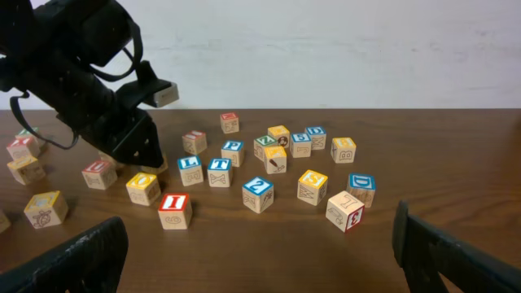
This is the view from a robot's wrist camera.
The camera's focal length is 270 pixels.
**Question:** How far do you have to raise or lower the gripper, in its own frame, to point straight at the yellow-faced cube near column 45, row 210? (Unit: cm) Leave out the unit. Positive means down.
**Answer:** 12.8

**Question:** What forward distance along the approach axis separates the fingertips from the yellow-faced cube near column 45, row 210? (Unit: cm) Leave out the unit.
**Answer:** 17.6

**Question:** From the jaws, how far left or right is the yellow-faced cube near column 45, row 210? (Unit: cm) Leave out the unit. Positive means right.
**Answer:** -25.2

